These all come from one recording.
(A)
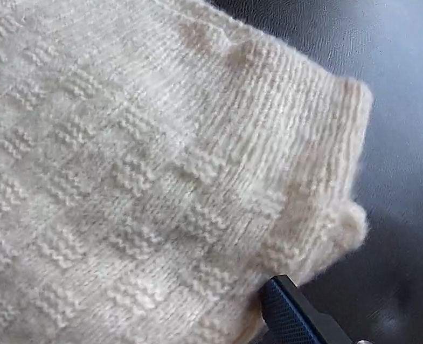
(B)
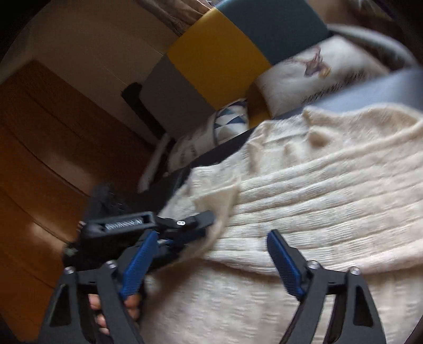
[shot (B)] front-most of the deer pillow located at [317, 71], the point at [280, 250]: point at [280, 250]
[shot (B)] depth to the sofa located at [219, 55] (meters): 0.589
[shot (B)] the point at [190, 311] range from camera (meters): 0.160
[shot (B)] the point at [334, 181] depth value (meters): 0.126
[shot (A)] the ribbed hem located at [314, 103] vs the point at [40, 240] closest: point at [40, 240]
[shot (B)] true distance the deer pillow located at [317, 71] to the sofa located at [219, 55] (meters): 0.453
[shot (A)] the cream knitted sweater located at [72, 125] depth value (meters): 0.141
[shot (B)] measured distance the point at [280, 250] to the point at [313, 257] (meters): 0.051
